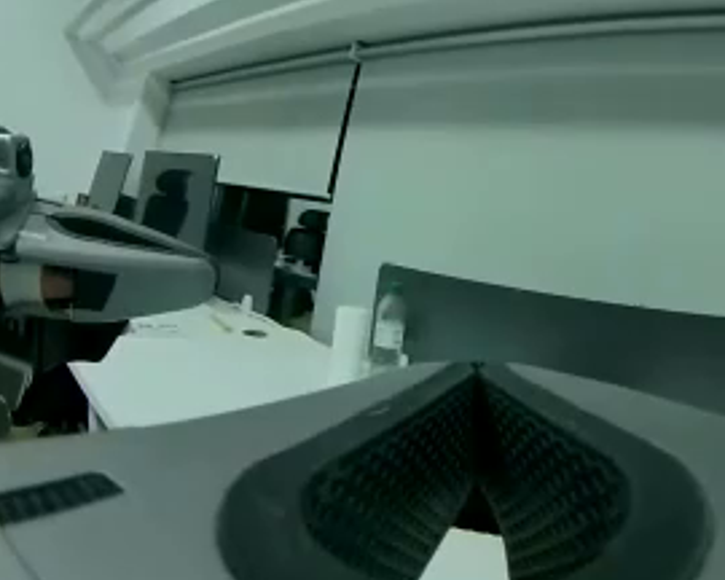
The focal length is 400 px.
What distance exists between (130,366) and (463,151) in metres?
0.984

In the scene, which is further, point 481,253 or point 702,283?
point 481,253

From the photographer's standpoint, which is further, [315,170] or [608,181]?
[315,170]

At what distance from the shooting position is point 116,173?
198.6 cm

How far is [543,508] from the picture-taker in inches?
3.51

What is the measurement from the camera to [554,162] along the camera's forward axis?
952 mm

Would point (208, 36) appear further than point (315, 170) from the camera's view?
Yes

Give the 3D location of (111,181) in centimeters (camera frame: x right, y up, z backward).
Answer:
(-130.5, 47.2, -201.1)

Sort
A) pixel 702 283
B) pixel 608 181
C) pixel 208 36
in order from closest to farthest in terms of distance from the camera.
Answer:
1. pixel 702 283
2. pixel 608 181
3. pixel 208 36

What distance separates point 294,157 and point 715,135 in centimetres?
150.6

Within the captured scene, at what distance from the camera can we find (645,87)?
2.521ft

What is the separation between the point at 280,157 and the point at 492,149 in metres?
0.987

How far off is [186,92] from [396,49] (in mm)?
1725

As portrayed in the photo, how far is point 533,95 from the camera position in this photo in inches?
38.51

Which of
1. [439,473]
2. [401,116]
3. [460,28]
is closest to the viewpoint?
[439,473]

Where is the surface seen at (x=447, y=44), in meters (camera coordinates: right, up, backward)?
(0.243, 0.792, -1.143)

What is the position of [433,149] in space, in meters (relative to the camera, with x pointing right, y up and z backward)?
(0.210, 0.433, -1.205)

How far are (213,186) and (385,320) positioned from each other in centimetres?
69.2

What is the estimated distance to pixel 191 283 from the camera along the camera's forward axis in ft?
0.748

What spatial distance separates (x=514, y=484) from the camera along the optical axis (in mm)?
101

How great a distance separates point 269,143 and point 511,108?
1.136 meters

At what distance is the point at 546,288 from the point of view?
0.990 meters

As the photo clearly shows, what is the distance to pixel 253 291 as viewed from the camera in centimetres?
133.5
